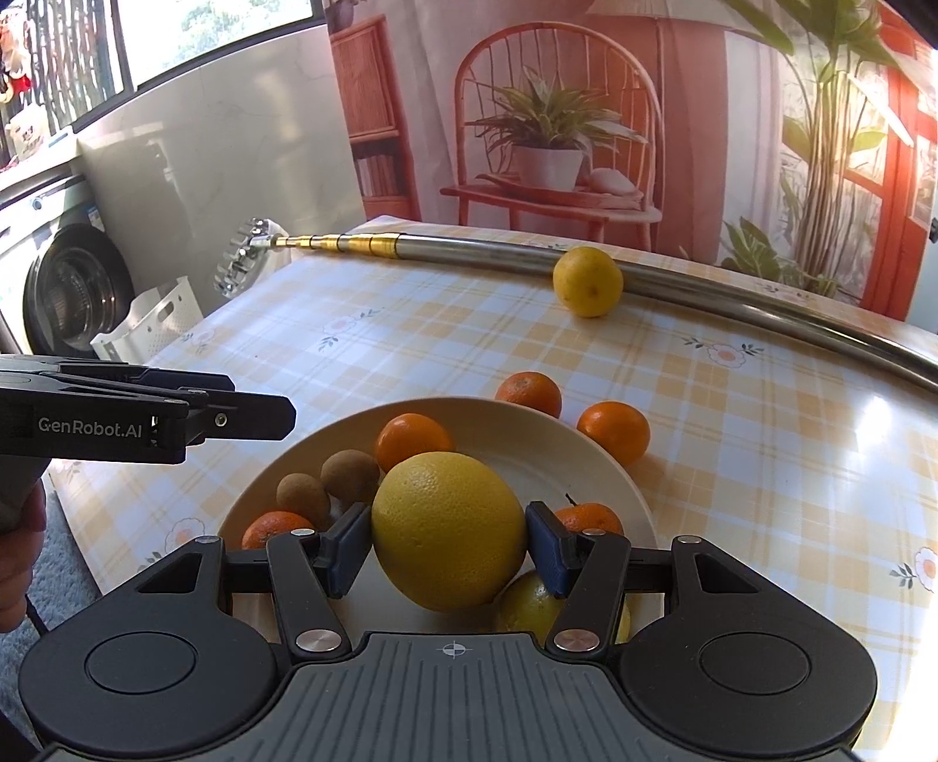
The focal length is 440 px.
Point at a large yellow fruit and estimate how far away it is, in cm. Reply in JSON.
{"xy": [449, 531], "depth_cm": 11.3}
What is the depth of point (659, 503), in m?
0.200
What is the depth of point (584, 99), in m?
0.581
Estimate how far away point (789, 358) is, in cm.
26.5
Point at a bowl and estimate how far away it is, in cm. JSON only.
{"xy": [610, 469], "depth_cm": 18.7}
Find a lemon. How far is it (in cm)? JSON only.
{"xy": [588, 282], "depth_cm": 30.4}
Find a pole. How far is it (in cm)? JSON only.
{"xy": [733, 296], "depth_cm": 29.6}
